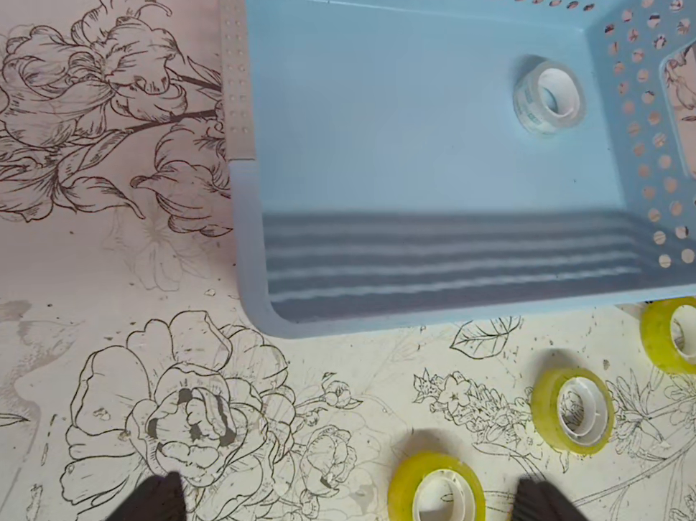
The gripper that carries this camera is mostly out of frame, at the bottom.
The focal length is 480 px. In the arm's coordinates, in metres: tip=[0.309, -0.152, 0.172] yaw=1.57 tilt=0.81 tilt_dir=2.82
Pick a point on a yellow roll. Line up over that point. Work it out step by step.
Yellow roll: pixel (434, 486)
Going straight down, the gripper lands at: (251, 433)
Error right in the picture ≈ 0.100 m
Error up in the picture ≈ -0.029 m
Picture right, in the arm's axes = (cos(yaw), sin(yaw)) = (cos(1.57), sin(1.57)) = (0.001, 1.000)
Picture up, in the arm's axes = (-sin(yaw), cos(yaw)) = (-1.000, 0.001)
Move = error right × picture right + error up × picture up = 0.100 × (0.001, 1.000) + (-0.029) × (-1.000, 0.001) = (0.029, 0.100) m
New position = tip + move = (0.309, -0.152) + (0.029, 0.100) = (0.338, -0.052) m
Distance to move = √(0.029² + 0.100²) = 0.104 m
Lined up before the move (within 0.02 m)? 0.104 ≥ 0.02, so no
